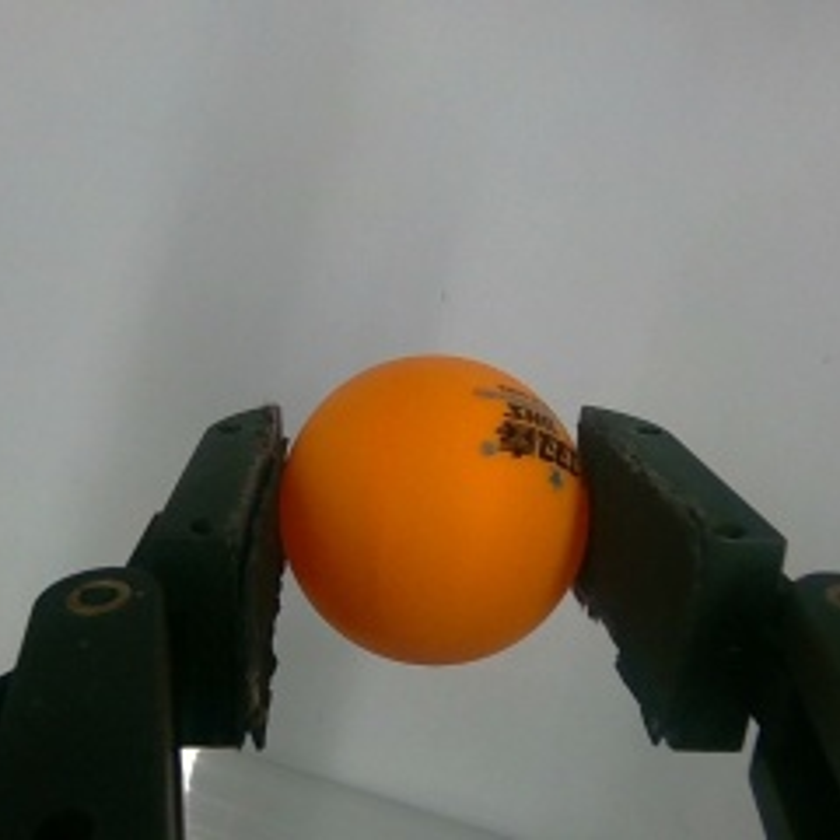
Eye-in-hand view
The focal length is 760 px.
| object width the orange ball (mm) | 34 |
